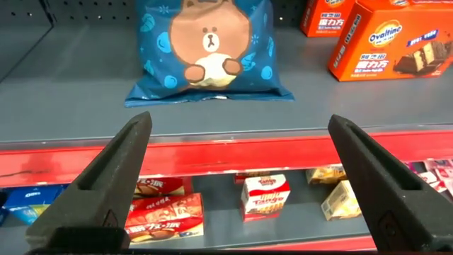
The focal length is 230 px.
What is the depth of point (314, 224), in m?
0.590
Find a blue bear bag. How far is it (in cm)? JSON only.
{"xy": [207, 43], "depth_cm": 24.5}
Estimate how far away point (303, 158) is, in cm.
27.2
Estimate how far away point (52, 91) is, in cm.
29.7
